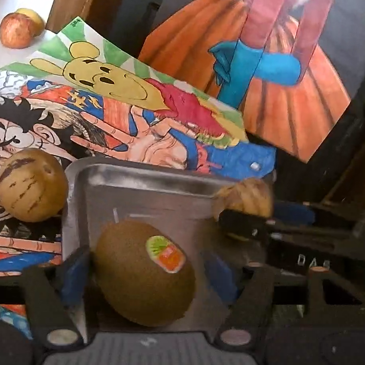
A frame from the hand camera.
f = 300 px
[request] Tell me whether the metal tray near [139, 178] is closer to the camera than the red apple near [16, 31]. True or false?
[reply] True.
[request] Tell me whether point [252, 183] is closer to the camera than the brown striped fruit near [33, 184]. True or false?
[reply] False.
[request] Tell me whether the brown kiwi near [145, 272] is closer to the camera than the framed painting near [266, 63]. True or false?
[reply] True.
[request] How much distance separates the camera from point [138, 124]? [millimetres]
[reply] 316
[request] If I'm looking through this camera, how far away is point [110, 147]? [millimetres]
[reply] 284
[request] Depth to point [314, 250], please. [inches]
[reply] 6.0
